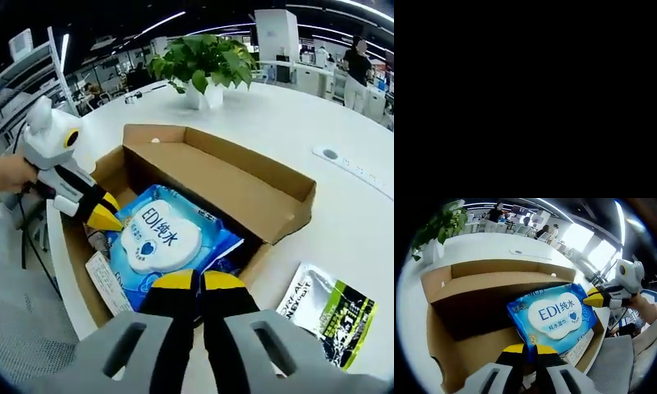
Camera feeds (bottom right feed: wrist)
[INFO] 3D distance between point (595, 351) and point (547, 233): 3104 mm.
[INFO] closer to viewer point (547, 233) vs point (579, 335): Point (579, 335).
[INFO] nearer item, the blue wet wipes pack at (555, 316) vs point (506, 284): Point (506, 284).
